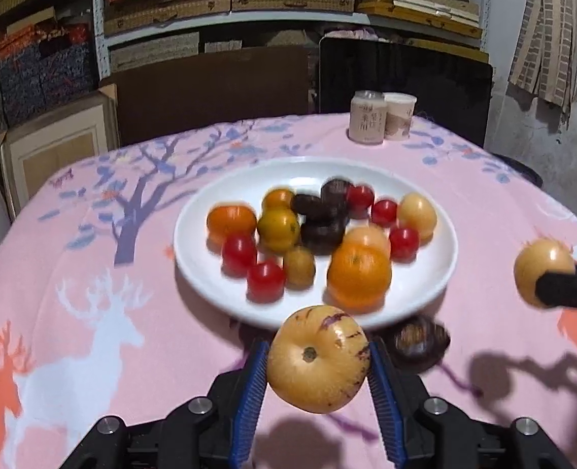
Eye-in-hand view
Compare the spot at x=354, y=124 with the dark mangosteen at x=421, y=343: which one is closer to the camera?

the dark mangosteen at x=421, y=343

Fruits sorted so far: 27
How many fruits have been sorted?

27 fruits

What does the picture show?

A black gripper holds a pale yellow fruit in front of a white bowl of mixed fruit on a pink patterned tablecloth.

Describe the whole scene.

A black gripper holds a round, pale yellow fruit with purple streaks above a table with a pink cloth patterned with trees and deer. Behind it is a white bowl of red, orange, yellow and dark fruits, with a dark fruit on the cloth just in front of the bowl. Two small containers stand at the back of the table, and another pale round fruit is at the right edge.

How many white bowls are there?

One white bowl

